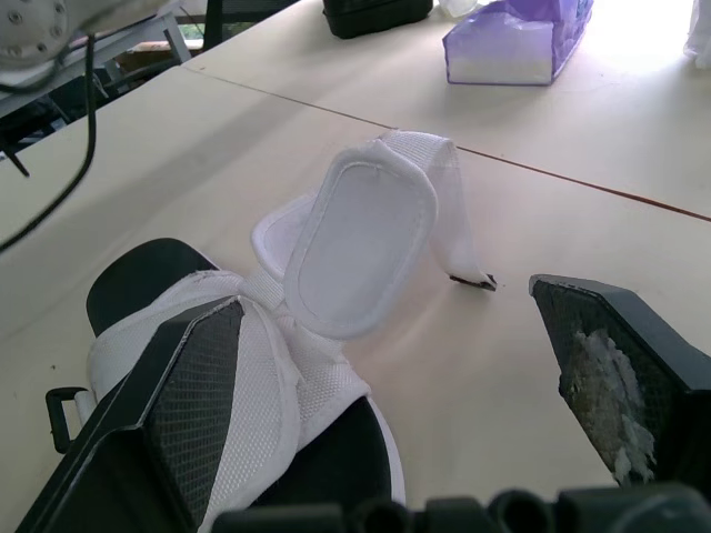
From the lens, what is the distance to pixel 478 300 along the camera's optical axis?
8.38 inches

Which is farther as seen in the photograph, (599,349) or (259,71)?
(259,71)

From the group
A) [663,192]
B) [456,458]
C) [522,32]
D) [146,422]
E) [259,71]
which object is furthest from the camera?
[259,71]

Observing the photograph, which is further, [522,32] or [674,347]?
[522,32]

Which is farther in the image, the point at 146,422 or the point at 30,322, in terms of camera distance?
the point at 30,322

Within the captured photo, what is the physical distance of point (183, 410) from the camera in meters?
0.07

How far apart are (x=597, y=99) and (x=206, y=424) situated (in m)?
0.34

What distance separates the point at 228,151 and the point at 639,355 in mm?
390

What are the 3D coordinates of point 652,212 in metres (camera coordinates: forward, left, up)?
(0.226, -0.156, 0.029)

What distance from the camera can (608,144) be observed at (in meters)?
0.27

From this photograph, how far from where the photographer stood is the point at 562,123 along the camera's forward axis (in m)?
0.29

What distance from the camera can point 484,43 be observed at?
0.33m

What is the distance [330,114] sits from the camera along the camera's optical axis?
39.1 centimetres

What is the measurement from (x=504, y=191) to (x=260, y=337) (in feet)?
0.56

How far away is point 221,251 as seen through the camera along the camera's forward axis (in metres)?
0.30

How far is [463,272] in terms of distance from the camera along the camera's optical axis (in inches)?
8.11

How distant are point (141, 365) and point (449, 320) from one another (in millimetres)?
162

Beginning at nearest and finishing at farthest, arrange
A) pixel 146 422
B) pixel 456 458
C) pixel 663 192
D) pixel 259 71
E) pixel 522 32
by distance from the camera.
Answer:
pixel 146 422
pixel 456 458
pixel 663 192
pixel 522 32
pixel 259 71

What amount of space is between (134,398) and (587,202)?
0.25 meters

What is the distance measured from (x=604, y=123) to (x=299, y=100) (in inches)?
10.93

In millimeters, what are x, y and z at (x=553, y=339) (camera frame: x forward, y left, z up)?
(94, -43, -16)

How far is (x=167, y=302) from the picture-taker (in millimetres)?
201

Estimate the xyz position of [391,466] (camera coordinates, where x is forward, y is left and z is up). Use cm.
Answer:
(15.9, -1.3, -7.4)
